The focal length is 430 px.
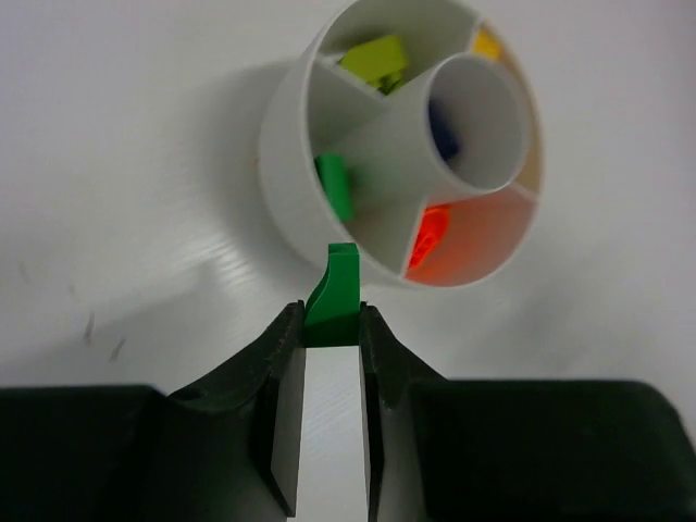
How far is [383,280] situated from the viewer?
0.206 meters

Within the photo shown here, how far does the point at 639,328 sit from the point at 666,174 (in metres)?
0.182

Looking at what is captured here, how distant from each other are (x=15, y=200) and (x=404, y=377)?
0.711 feet

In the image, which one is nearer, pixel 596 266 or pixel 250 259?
pixel 250 259

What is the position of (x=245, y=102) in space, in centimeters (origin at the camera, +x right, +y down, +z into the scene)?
(-6.5, -9.6, 25.7)

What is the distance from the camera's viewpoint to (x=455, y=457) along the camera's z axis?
0.101 ft

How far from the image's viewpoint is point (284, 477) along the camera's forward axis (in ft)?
0.306

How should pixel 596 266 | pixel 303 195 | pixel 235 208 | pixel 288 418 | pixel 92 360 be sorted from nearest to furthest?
pixel 288 418 → pixel 303 195 → pixel 92 360 → pixel 235 208 → pixel 596 266

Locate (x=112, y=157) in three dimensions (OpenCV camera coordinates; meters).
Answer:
(-0.126, -0.055, 0.223)

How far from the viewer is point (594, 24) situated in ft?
1.398

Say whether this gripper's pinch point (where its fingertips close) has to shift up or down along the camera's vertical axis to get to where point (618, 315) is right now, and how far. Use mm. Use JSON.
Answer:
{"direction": "down", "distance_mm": 37}

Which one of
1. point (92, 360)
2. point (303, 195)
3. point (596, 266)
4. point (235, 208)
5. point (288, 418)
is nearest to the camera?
point (288, 418)

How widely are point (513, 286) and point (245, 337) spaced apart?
229 mm

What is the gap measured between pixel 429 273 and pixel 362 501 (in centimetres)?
16.9

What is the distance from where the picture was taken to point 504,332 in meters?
0.355

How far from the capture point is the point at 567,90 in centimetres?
40.3

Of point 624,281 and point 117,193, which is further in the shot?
point 624,281

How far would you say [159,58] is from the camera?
235 mm

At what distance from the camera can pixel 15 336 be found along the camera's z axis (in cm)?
20.2

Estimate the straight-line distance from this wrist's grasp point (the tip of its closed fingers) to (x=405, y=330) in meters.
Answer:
0.168

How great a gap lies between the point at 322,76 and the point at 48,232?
0.507ft

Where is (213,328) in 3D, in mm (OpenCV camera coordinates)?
(-80, 39, 245)

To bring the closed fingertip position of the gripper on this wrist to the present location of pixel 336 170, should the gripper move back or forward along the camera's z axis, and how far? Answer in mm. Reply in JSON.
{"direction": "forward", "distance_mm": 61}

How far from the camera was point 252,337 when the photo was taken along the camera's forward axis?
256 mm

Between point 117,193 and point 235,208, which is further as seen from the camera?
point 235,208

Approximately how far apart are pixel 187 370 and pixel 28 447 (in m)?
0.224

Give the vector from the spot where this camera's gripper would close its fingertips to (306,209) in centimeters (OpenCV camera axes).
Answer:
(-1.4, -4.2, 4.3)
